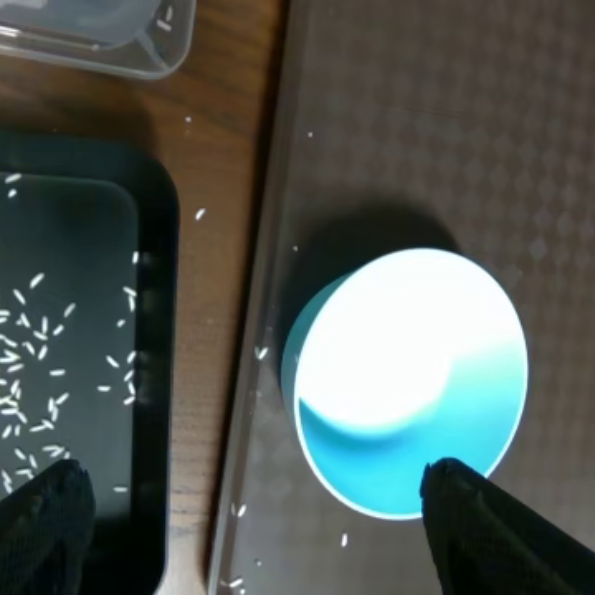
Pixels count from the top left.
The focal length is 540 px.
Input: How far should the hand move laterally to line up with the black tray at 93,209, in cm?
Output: 6.8 centimetres to the left
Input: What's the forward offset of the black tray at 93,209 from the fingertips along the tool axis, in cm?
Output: 15.2 centimetres
